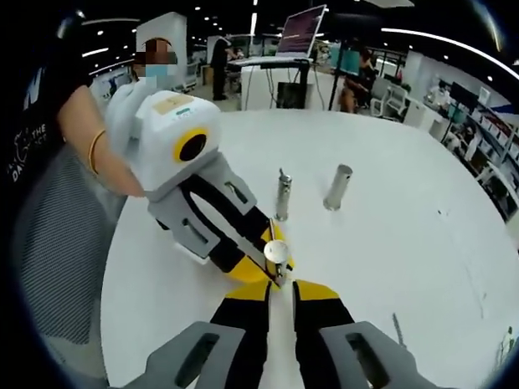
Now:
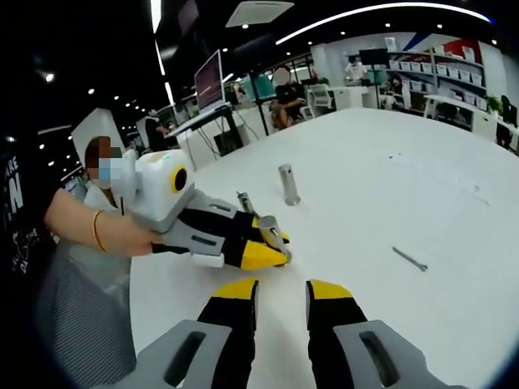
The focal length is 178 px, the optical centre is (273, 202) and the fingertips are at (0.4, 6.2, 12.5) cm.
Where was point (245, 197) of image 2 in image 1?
[288, 183]
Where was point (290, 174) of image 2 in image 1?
[346, 180]
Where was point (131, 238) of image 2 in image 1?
[123, 182]
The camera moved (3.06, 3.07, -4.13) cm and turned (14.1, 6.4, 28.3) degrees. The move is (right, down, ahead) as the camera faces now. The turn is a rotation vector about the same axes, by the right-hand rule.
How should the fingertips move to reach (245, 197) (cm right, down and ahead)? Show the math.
Same point in image 1: (288, 183)
Lens distortion: small
Corrected for the turn = (288, 183) rotated by (-14.1, -6.4, -28.3) degrees = (269, 225)
Disparity in y = 225 - 197 = 28 px
Pixels from centre = 225 - 202 = 23 px
Depth = (focal length * move down - pixels from centre * move ahead) / disparity = (178 * 3.07 - 23 * (-4.13)) / 28 = (546.46 - (-94.99)) / 28 = 641.45 / 28 = 22.9 cm
Right of the camera = (x - centre x) * depth / focal length = (245 - 273) * 22.9 / 178 = -3.6 cm
Down from the camera = (y - centre y) * depth / focal length = (197 - 202) * 22.9 / 178 = -0.6 cm
Offset = (right, down, depth) - fingertips = (-3.6, -0.6, 22.9) - (0.4, 6.2, 12.5) = (-4.0, -6.8, 10.4) cm
Between the fingers? no
